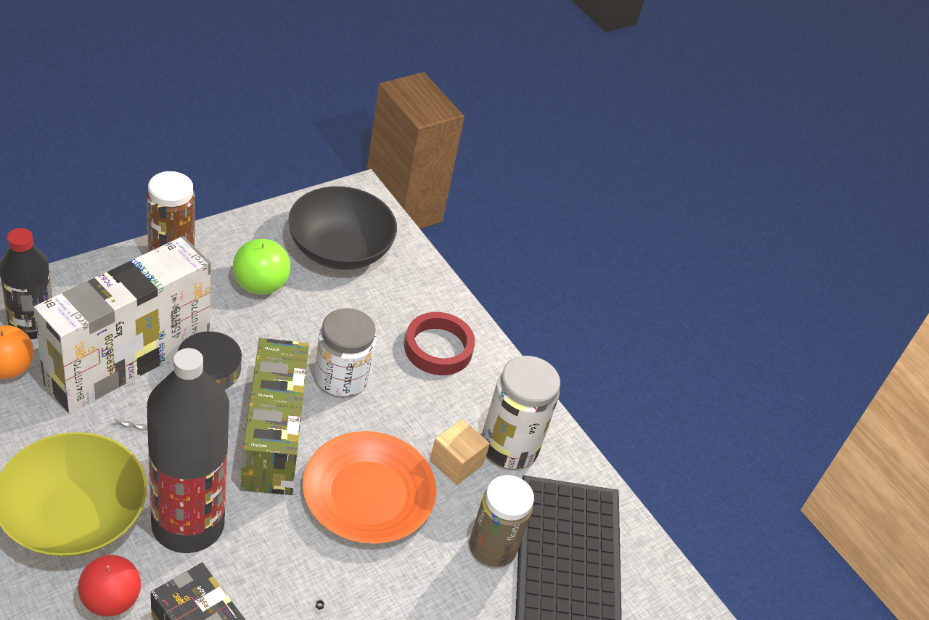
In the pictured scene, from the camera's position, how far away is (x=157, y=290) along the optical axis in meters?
1.552

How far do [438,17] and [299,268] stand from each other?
2206 mm

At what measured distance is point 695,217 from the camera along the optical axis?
3.402 meters

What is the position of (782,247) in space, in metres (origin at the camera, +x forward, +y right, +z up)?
(3.376, 0.876, 0.171)

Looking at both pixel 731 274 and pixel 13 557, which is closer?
pixel 13 557

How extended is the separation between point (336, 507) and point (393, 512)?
7.2 cm

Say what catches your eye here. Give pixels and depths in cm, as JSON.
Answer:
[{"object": "box", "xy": [274, 417], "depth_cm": 152.4}]

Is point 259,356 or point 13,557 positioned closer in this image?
point 13,557

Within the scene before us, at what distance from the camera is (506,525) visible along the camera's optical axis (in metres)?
1.459

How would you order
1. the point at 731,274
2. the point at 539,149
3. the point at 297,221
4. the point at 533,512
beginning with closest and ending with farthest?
the point at 533,512 → the point at 297,221 → the point at 731,274 → the point at 539,149

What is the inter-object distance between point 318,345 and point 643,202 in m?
1.935

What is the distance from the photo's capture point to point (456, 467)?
1.586 meters

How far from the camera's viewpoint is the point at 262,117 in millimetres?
3384

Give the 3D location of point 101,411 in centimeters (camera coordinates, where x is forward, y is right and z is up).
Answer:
(159.5, -47.1, -13.2)

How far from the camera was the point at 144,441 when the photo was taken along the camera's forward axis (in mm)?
1574

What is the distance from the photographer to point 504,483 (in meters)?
1.474

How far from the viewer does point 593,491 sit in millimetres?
1617

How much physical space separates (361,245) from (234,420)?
1.253 feet
